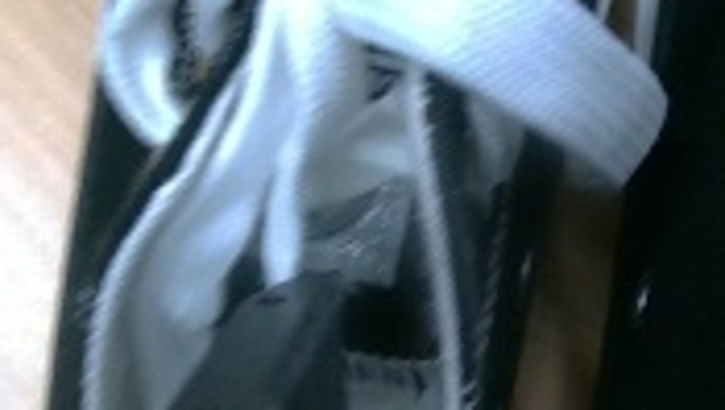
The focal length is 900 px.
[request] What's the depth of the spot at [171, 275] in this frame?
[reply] Close to 3.9 inches.
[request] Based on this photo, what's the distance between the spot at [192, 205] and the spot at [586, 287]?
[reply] That's roughly 3.3 inches.
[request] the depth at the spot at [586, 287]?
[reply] Estimated at 6.4 inches.
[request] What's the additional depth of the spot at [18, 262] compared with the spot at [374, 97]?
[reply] Around 3.3 inches, I think.
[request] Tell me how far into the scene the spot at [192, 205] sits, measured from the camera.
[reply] The camera is 4.2 inches from the spot at [192, 205].
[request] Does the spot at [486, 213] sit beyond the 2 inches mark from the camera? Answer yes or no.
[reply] Yes.
